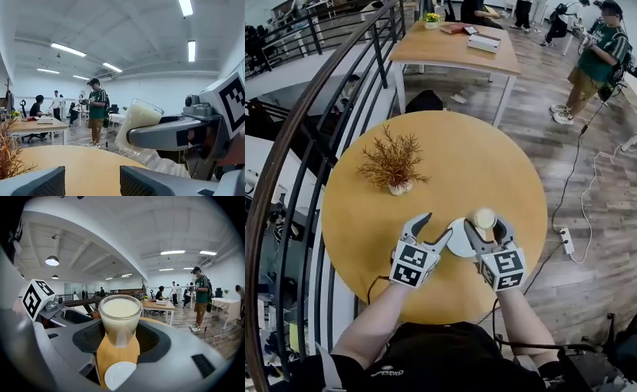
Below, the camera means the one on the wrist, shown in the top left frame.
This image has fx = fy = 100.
I'd like the distance from the camera to the cup at (138,125). -> It's roughly 0.4 feet from the lens.
Let me check the distance from the surface at (14,46) to the cup at (138,125). -> The distance is about 17.3 feet.
I want to know how far the surface at (64,115) is from the camera. -> Approximately 15.8 feet.
What distance is the surface at (73,166) from the camera at? -> Its depth is about 1.2 feet.
Is it the surface at (166,78) or the surface at (61,40) that's closer to the camera? -> I'd say the surface at (61,40).
How far does the surface at (14,46) lie from the point of view of this shot? -> Looks like 7.5 feet.
